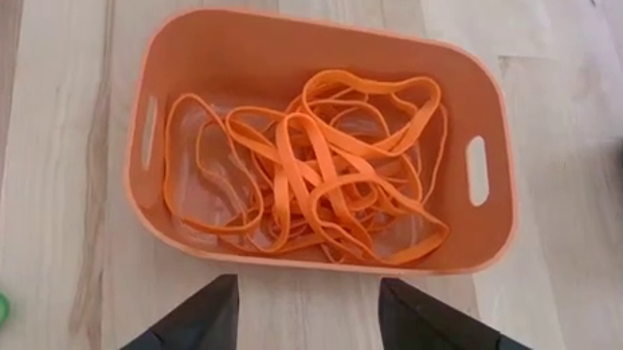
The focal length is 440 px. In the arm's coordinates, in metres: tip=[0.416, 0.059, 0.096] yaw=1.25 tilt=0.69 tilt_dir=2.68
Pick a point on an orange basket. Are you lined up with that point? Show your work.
Orange basket: at (471, 229)
Where the gripper would land if lowered straight down: (268, 325)
Offset right in the picture ≈ 0.087 m
Offset up in the picture ≈ 0.039 m
Picture right, in the arm's axes = (cos(yaw), sin(yaw)) = (cos(1.25), sin(1.25)) = (0.315, 0.949)
Picture up, in the arm's axes = (-sin(yaw), cos(yaw)) = (-0.949, 0.315)
Move = offset right × picture right + offset up × picture up = 0.087 × (0.315, 0.949) + 0.039 × (-0.949, 0.315) = (-0.010, 0.095) m
New position = tip + move = (0.416, 0.059) + (-0.010, 0.095) = (0.406, 0.154) m
Length of the move = √((-0.010)² + 0.095²) = 0.096 m
Lined up (within 0.02 m)? 0.096 ≥ 0.02, so no
